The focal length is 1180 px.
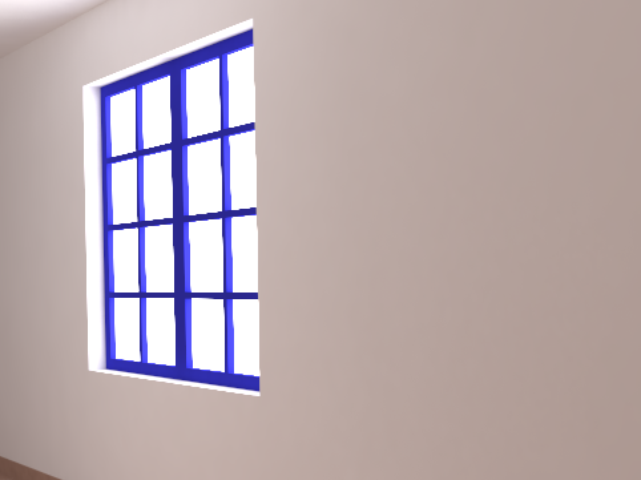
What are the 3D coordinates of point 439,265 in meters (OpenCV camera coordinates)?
(0.36, 0.08, 3.55)

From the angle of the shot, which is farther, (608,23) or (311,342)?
(311,342)

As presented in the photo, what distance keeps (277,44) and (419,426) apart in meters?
1.54

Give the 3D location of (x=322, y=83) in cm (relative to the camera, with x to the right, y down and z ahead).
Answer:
(1, -54, 409)

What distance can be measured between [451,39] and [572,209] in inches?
27.9

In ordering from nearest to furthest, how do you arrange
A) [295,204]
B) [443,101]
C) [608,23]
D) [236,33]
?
[608,23] → [443,101] → [295,204] → [236,33]

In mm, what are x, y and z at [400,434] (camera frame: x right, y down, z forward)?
(253, 612, 3707)

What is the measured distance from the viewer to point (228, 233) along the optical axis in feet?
16.0

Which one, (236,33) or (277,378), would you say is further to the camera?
(236,33)

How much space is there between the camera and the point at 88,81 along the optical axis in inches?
231

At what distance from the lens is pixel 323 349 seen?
4.08 metres

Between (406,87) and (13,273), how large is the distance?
12.5ft

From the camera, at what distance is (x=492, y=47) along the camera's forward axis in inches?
132

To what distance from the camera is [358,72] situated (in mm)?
3909

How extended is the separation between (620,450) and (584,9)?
1118 millimetres

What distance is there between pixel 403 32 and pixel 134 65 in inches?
80.0

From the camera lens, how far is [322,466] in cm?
408

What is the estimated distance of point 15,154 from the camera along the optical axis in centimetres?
681

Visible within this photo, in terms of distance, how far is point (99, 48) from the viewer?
18.9ft

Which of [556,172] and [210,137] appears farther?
[210,137]

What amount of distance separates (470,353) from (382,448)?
0.55 meters

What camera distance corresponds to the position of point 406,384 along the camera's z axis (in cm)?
369

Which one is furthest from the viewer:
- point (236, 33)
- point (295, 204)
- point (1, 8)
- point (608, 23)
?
point (1, 8)
